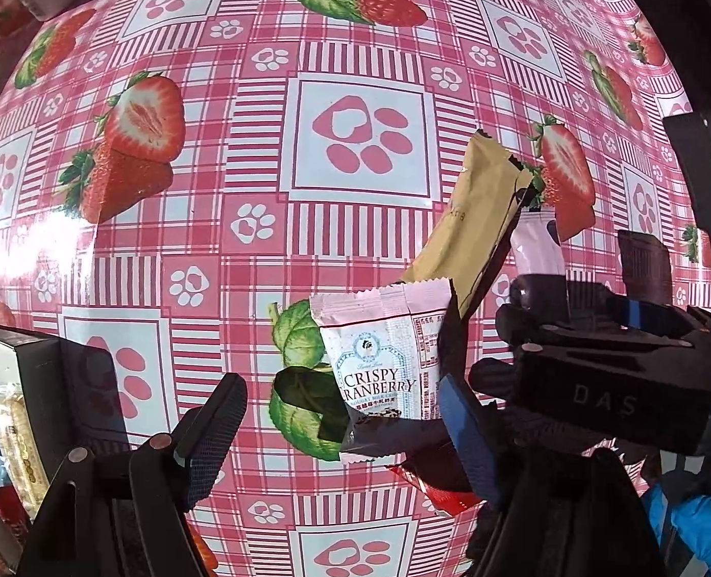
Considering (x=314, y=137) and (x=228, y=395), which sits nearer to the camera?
(x=228, y=395)

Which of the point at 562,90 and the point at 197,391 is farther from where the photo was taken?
the point at 562,90

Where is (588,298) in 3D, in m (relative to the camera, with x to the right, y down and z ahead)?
(0.150, 0.006, 0.162)

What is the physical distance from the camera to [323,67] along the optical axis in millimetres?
131

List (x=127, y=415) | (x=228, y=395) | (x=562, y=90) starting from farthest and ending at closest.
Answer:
(x=562, y=90) > (x=127, y=415) > (x=228, y=395)

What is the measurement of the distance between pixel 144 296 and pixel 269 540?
0.482 ft

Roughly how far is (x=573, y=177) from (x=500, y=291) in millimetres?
102

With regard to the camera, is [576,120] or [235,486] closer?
[235,486]

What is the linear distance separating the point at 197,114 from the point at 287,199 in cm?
6.5

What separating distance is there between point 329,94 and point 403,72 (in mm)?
44

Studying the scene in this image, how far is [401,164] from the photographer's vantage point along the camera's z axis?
0.455ft

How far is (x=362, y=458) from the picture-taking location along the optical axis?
127 mm

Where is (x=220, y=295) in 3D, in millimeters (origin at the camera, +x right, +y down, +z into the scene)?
(-58, 3, 126)

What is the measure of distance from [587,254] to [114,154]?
0.277 meters

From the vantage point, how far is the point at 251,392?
0.129 metres

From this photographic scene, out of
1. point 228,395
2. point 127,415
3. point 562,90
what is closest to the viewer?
point 228,395

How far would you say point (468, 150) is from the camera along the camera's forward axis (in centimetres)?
13.4

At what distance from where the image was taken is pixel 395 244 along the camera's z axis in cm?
13.9

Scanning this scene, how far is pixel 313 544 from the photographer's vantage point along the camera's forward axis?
13.4cm

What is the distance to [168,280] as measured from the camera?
121mm

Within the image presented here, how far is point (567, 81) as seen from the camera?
0.528 feet

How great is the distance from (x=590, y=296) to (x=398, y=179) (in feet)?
0.479

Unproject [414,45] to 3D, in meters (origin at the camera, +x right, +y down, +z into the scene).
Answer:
(0.036, -0.141, 0.140)
